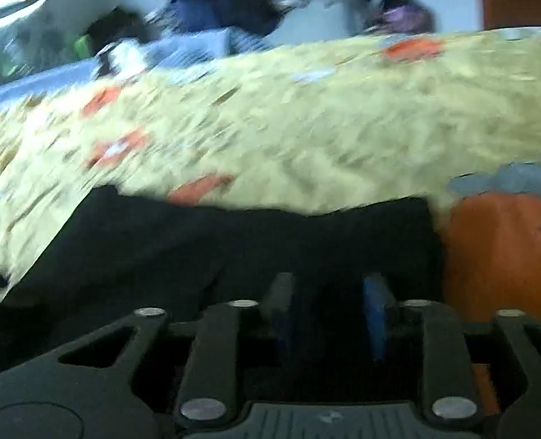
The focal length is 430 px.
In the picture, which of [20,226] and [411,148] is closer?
[411,148]

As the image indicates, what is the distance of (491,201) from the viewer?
0.238m

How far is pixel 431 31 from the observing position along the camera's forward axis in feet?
6.633

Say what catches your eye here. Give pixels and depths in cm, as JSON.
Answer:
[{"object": "pants", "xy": [221, 252], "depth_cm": 21.3}]

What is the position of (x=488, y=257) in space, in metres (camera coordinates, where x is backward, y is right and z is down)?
(-0.204, 0.114, 0.022)

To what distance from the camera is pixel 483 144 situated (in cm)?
29.5

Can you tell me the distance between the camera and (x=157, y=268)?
0.719 feet

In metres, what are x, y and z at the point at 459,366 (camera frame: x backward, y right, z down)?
(-0.066, 0.032, 0.026)

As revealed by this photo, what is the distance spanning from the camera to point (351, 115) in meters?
0.399

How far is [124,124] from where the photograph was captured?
56.9 cm

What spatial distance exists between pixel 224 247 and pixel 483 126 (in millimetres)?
242

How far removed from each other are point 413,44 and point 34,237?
54.6 centimetres

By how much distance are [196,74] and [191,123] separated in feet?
0.857

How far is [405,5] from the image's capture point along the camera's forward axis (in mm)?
1925

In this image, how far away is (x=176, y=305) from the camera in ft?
0.643

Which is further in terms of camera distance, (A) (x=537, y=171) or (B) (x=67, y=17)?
(B) (x=67, y=17)

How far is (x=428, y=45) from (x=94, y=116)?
53.5 cm
